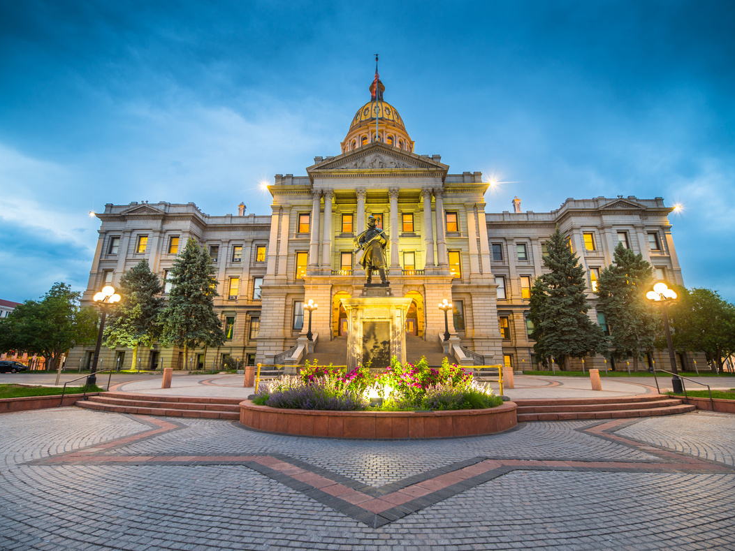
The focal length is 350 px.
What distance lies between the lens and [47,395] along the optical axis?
12133mm

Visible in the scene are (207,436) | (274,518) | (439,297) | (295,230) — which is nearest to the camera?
(274,518)

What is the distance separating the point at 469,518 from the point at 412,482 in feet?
3.88

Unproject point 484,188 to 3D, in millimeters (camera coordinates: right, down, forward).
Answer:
(12196, -9120, 36571)

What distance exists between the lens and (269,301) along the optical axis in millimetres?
34260

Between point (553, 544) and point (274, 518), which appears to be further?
point (274, 518)

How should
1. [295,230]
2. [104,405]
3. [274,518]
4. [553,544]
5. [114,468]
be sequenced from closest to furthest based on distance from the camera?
[553,544] < [274,518] < [114,468] < [104,405] < [295,230]

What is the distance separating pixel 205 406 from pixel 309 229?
27847 millimetres

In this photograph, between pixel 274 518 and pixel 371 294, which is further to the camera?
pixel 371 294

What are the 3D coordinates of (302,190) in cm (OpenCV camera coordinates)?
(-674, -899, 3723)

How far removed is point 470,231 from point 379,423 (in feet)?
100

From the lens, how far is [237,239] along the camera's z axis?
45.2 meters

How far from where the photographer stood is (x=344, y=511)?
3.79m

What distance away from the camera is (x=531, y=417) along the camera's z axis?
387 inches

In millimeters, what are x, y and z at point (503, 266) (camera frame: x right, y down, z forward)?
(16610, -1160, 42882)

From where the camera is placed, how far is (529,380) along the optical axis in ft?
74.4

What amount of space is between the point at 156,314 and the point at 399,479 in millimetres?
34848

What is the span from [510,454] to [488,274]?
2982cm

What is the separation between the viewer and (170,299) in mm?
32716

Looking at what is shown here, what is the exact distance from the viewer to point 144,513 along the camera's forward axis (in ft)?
12.3

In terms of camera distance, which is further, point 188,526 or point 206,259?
point 206,259

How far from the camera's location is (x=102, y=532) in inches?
131

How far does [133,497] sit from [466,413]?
6.13 meters
